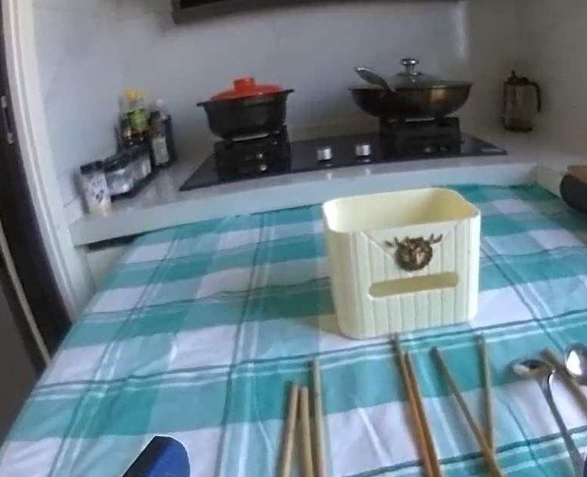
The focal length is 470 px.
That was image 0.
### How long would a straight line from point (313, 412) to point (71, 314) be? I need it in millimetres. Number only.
760

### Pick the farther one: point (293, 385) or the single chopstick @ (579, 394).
point (293, 385)

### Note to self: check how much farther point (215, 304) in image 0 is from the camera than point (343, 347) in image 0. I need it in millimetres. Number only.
140

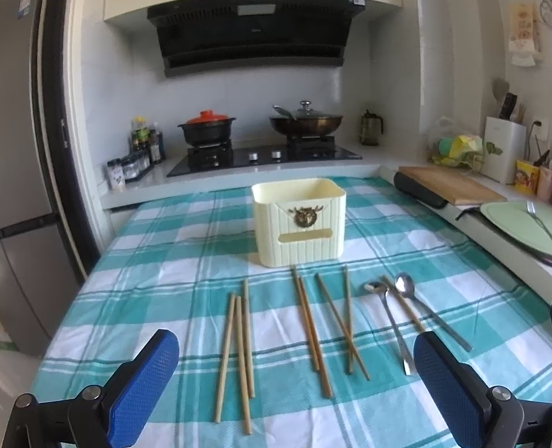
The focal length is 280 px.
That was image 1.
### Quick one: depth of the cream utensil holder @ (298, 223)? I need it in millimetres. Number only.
475

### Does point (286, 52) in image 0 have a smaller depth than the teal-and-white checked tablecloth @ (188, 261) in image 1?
No

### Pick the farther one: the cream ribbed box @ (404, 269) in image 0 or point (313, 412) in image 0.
cream ribbed box @ (404, 269) in image 0

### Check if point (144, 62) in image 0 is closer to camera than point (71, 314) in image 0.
No

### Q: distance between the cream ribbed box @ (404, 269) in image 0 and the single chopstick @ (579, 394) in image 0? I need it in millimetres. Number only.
214

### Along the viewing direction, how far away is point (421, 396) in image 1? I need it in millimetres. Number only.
238

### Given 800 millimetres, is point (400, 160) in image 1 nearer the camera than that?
No

